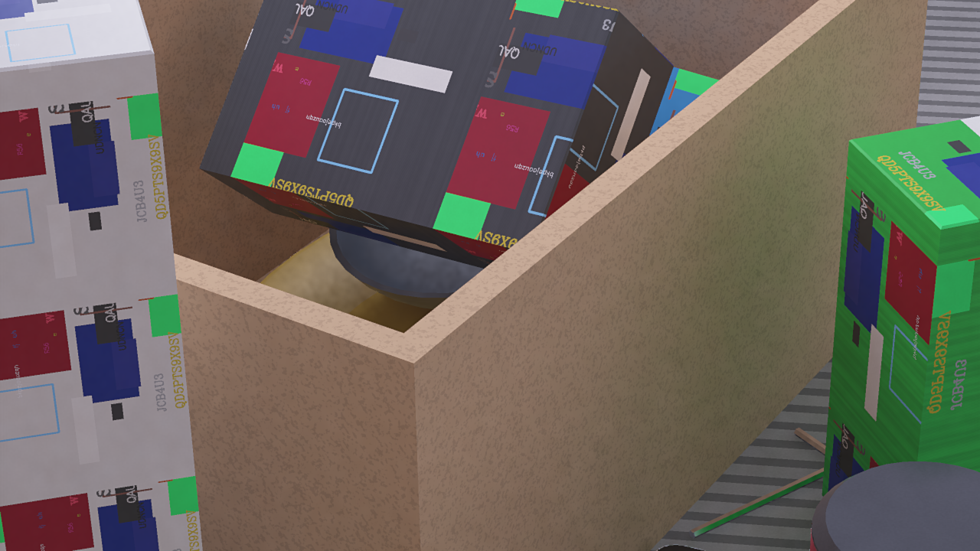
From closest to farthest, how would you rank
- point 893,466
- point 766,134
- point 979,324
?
point 893,466 < point 979,324 < point 766,134

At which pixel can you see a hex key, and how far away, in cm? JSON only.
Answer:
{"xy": [767, 497], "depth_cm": 90.9}

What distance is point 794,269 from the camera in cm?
93.2

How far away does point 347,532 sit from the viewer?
29.25 inches

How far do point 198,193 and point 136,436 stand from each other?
34.6 centimetres

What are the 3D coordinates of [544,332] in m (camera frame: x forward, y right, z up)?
(0.758, 0.018, -0.019)

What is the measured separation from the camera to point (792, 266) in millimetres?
930

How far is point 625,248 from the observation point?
0.79 m

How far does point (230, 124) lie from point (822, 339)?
0.877 feet

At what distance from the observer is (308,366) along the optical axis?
717 millimetres

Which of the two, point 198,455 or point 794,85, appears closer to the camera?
point 198,455

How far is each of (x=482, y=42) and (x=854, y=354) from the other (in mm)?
182

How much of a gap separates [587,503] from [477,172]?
130 millimetres

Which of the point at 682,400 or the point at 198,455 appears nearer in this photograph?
the point at 198,455

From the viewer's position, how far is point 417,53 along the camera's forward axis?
88.7 cm

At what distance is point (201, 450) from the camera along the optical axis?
0.77m

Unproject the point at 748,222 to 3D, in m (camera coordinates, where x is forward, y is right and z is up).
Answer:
(0.878, 0.098, 0.020)

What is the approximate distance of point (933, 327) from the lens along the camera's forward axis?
797 mm
